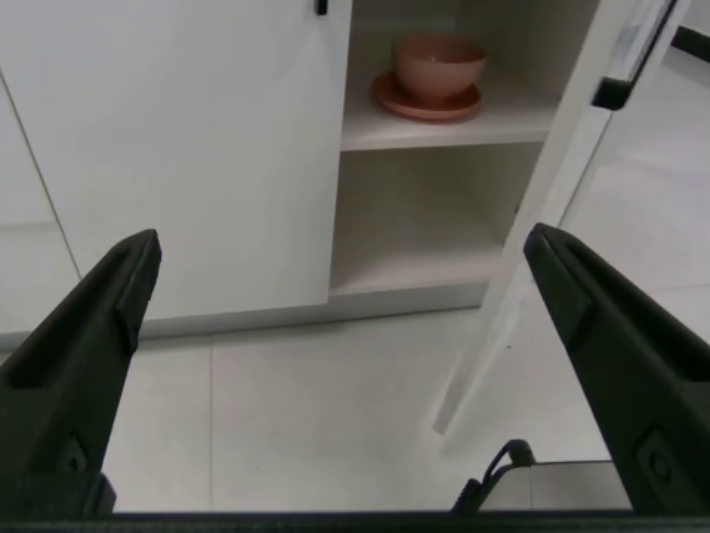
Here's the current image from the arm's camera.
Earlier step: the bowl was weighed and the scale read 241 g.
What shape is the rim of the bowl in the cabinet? Round
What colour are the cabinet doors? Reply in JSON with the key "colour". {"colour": "white"}
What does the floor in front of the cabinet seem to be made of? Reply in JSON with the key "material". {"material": "tile"}
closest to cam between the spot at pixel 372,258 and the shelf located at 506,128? the shelf located at 506,128
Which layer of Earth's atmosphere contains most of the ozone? The stratosphere
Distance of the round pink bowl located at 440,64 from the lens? around 713mm
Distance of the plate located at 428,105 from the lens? around 746mm
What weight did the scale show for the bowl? 241 g
